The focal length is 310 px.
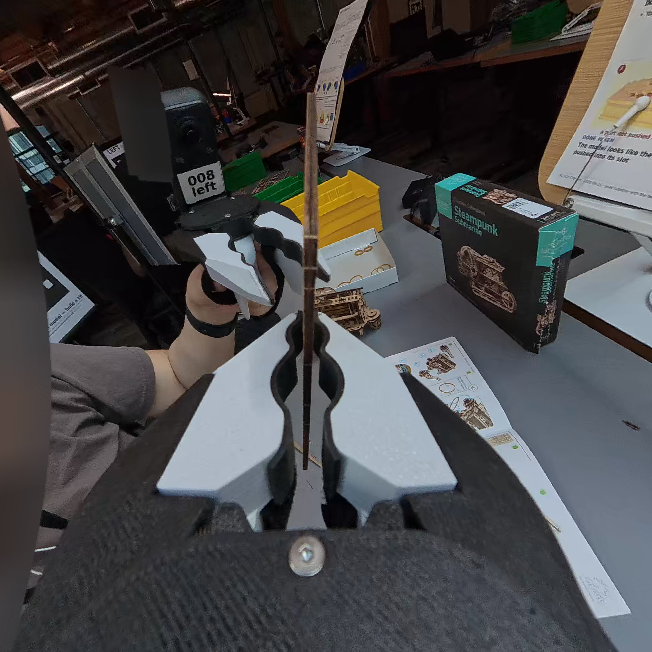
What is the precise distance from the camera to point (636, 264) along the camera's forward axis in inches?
17.35

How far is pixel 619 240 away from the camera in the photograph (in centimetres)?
49.2

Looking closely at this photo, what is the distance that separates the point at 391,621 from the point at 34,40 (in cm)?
738.1

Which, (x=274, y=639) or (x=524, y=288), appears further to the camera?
(x=524, y=288)

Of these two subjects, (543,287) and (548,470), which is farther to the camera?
(543,287)

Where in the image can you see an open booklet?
(474, 406)

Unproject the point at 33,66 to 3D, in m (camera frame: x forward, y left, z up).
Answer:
(4.667, 4.448, 3.904)

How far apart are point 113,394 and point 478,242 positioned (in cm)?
51.4

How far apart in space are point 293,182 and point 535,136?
5.686ft

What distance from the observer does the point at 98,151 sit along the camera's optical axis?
0.69m

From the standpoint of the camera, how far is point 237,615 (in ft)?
0.14

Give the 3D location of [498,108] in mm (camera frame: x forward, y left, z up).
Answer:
(3352, -1731, 2189)

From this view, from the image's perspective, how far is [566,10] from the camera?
1712 millimetres

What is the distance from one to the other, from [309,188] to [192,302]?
275 mm

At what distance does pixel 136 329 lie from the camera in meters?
2.56

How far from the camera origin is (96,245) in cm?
129.5

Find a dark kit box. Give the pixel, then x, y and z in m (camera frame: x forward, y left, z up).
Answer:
(502,259), at (0.368, -0.199, 0.074)

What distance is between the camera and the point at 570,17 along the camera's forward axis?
1.67 m

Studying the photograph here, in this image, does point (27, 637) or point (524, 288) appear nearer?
point (27, 637)
